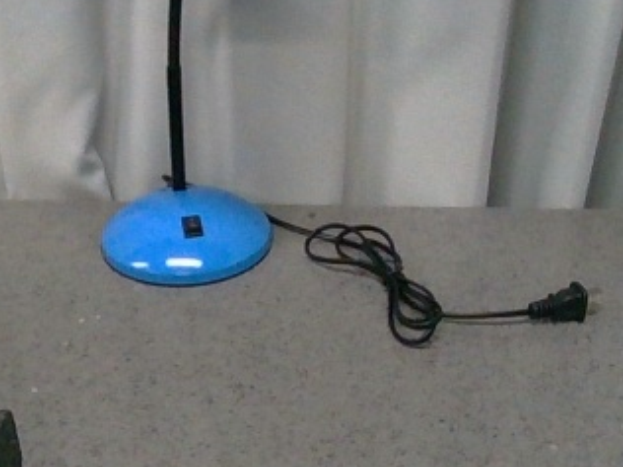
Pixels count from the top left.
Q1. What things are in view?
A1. Lamp, power cord with plug, curtain, speckled grey surface

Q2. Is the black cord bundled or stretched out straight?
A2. Mostly bundled in loops

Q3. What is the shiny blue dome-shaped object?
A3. It is the base of a desk lamp.

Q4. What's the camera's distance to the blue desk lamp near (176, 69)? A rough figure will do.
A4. 598 mm

